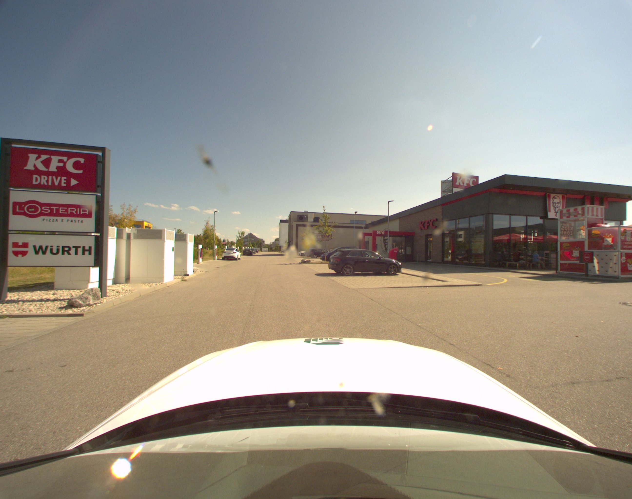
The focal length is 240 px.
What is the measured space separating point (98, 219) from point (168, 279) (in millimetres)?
4206

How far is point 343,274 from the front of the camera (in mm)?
12503

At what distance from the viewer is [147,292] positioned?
832 cm

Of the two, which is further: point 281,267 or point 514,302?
point 281,267

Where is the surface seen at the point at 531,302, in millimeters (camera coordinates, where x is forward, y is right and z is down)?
(6660, 5944, 1525)

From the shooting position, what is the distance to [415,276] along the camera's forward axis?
12.6 meters

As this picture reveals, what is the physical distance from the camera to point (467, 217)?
20132 millimetres

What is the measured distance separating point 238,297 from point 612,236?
17.9m

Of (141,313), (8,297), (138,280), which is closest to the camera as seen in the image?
(141,313)

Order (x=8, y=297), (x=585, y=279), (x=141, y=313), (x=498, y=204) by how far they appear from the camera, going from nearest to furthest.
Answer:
(x=141, y=313) → (x=8, y=297) → (x=585, y=279) → (x=498, y=204)

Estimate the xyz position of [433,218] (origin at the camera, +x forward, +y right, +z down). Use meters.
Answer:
(24.11, 11.51, -2.96)

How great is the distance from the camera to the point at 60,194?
6609 millimetres

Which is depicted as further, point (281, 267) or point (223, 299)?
point (281, 267)

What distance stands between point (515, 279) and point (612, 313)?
669 cm

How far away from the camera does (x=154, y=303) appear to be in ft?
22.4

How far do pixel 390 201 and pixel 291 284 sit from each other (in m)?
15.9

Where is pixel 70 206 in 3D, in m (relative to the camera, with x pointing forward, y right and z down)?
(6.67, -7.05, -1.14)

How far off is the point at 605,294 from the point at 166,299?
14410mm

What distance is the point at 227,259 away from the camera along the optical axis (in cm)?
3037

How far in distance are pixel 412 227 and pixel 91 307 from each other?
2752cm

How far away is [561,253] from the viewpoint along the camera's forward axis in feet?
44.8

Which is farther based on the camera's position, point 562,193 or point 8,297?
point 562,193

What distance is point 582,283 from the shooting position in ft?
34.1
